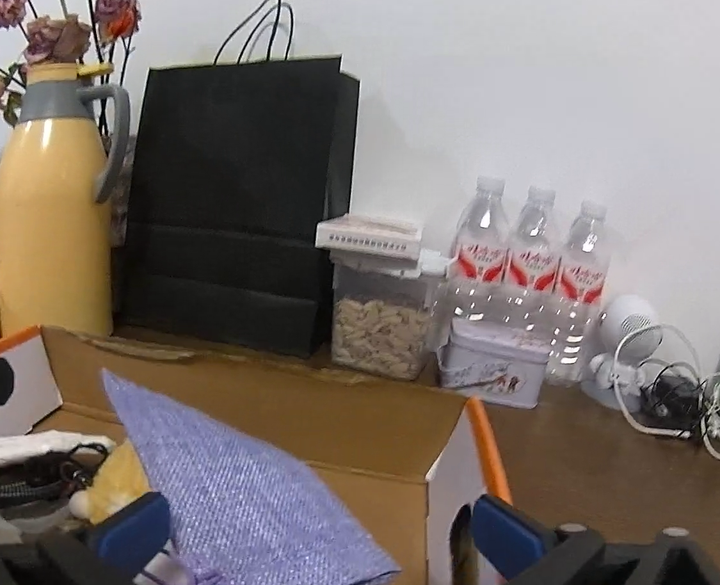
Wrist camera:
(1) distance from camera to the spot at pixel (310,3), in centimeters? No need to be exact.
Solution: 55 centimeters.
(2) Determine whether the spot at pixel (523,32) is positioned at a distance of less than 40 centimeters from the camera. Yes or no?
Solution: No.
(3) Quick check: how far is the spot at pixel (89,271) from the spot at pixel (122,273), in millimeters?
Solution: 102 millimeters.
